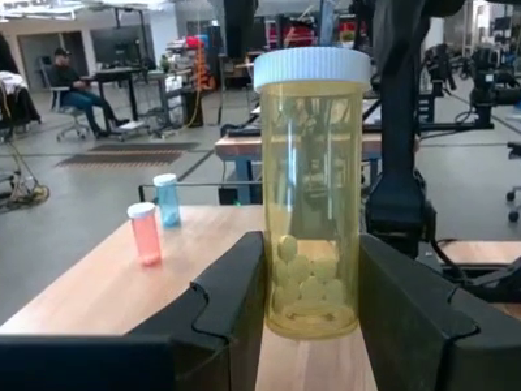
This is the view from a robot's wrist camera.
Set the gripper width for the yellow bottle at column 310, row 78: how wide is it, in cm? approximately 2.2 centimetres
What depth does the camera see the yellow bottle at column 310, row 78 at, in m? approximately 0.090 metres
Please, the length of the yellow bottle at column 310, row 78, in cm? approximately 6.3 centimetres
